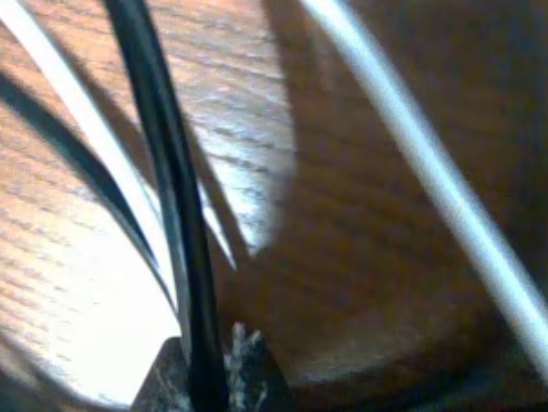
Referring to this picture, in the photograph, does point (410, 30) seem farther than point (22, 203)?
No

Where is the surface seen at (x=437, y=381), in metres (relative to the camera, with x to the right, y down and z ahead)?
(0.023, 0.025, 0.087)

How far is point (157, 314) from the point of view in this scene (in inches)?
3.82

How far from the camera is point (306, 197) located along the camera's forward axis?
8.6 centimetres

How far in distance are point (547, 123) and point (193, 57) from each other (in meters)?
0.05

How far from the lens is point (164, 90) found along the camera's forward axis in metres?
0.09

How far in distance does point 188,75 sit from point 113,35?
1.4cm

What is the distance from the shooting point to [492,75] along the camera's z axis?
77 mm

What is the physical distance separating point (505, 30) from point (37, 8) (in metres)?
0.07

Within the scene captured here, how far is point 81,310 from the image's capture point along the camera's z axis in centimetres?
10.0

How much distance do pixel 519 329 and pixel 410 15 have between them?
0.04m

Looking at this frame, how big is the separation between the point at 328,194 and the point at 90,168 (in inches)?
1.54

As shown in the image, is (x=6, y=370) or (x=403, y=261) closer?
(x=403, y=261)

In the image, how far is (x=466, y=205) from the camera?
0.265 feet

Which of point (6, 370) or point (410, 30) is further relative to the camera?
point (6, 370)

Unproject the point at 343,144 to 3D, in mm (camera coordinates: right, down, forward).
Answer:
(9, -8, 83)

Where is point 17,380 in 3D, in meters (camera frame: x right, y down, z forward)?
(-0.048, 0.033, 0.106)

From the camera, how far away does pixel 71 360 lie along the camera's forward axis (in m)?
0.10

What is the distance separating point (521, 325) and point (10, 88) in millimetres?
85

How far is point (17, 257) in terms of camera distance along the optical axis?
101 millimetres

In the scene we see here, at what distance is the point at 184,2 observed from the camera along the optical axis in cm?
8.2
